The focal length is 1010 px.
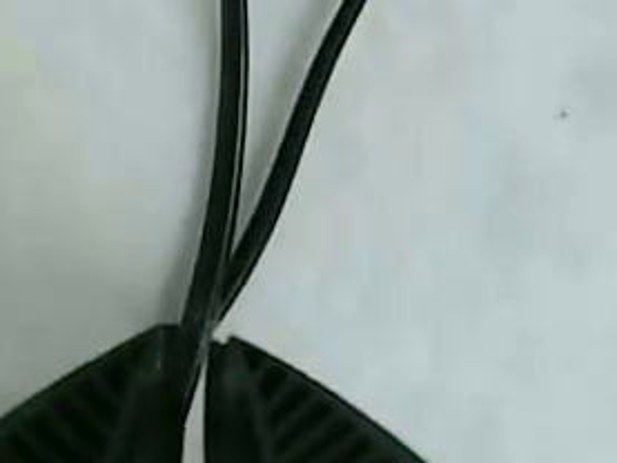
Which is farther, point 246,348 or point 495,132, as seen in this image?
point 495,132

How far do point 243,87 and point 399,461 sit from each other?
0.064 m

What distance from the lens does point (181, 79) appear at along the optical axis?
14.6cm

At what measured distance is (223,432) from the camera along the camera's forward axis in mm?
119

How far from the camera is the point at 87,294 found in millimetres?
140

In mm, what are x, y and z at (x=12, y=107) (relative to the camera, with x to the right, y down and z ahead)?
(-43, -18, 142)

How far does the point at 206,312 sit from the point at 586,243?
0.184 ft

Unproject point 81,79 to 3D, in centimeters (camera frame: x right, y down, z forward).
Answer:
(-3.3, -2.2, 14.4)

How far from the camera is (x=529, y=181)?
0.151m

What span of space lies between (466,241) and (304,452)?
0.176ft

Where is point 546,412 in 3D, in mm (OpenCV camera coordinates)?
(33, 25, 147)

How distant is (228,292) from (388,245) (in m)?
0.024

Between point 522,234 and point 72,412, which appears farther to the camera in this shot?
point 522,234

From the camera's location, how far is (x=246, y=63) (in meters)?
0.147

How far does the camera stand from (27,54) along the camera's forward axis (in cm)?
14.4

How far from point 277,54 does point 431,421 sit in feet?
0.188

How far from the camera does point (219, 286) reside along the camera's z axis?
0.470ft

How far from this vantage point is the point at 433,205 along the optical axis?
14.9 centimetres

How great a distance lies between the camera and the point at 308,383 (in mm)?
117
